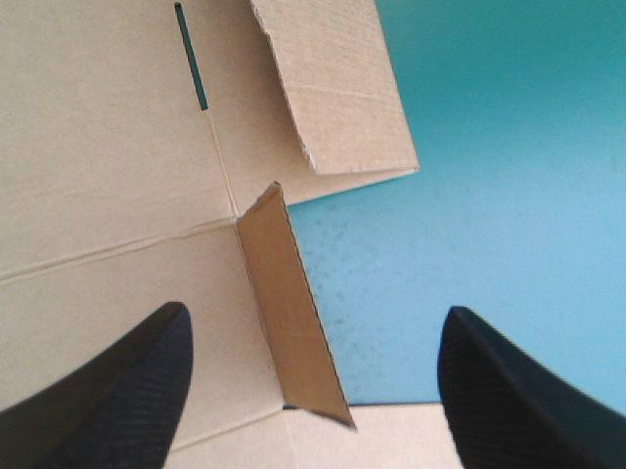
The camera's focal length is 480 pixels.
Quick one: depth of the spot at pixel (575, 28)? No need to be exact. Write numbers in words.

twelve inches

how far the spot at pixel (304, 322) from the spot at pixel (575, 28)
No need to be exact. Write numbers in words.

ten inches

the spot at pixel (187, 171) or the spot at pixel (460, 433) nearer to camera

the spot at pixel (460, 433)

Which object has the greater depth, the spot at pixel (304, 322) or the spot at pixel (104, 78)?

the spot at pixel (104, 78)

